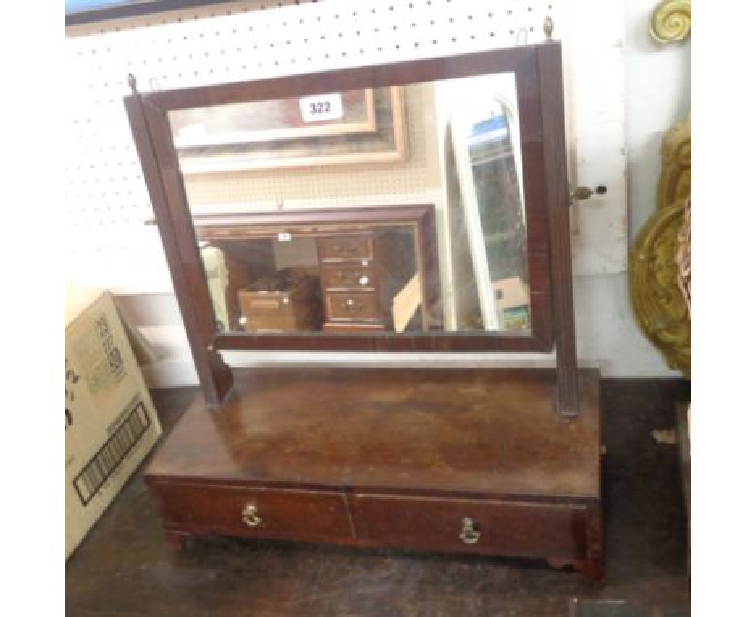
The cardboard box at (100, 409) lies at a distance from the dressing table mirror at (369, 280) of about thirty-six centimetres.
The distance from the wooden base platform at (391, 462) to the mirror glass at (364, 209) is twenty-five centimetres.
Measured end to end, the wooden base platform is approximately forty-five centimetres.
